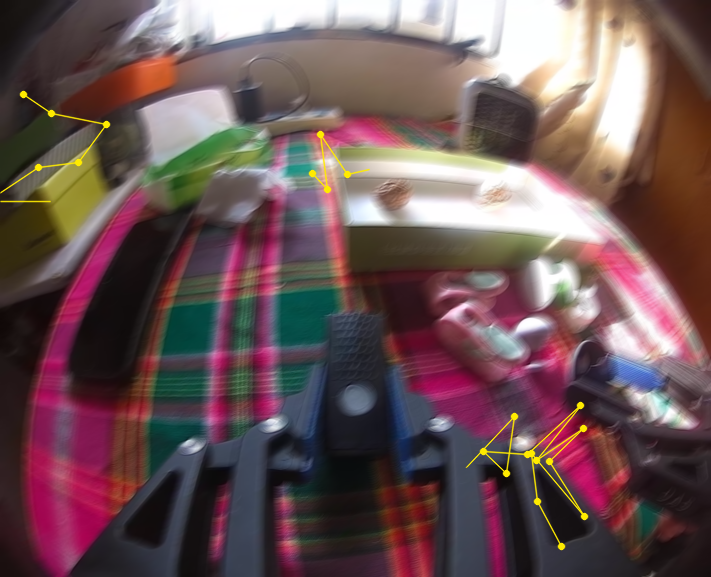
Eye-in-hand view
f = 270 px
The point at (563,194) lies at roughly 31.8 centimeters from the camera.
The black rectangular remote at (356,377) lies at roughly 10.5 centimeters from the camera.
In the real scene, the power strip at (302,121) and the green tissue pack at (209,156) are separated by 21.7 centimeters, point to point.
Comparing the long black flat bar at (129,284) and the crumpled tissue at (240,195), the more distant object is the crumpled tissue.
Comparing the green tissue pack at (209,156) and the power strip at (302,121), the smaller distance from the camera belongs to the green tissue pack.
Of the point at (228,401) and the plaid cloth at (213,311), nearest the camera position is the point at (228,401).
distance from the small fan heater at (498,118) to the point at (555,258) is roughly 22.7 centimeters
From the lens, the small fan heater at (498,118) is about 26.5 centimeters away.
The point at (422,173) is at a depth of 26.3 centimeters.
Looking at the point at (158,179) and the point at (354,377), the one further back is the point at (158,179).
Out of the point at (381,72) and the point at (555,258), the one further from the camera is the point at (381,72).
